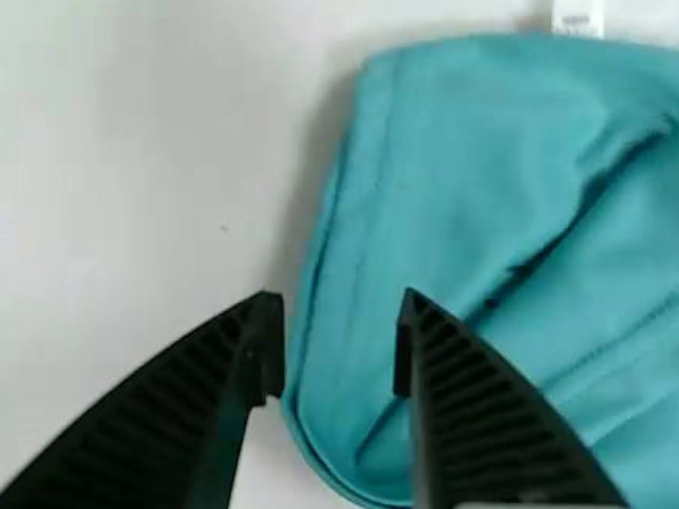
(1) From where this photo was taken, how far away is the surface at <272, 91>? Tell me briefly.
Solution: The camera is 8.9 inches from the surface at <272, 91>.
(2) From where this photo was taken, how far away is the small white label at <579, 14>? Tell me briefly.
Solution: The camera is 8.2 inches from the small white label at <579, 14>.
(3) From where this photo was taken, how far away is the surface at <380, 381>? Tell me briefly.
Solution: The camera is 8.5 inches from the surface at <380, 381>.
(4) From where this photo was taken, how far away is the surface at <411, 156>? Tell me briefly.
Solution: The camera is 8.3 inches from the surface at <411, 156>.
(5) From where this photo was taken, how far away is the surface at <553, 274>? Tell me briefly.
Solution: The camera is 8.2 inches from the surface at <553, 274>.
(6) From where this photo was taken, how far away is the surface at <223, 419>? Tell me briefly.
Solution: The camera is 4.1 inches from the surface at <223, 419>.
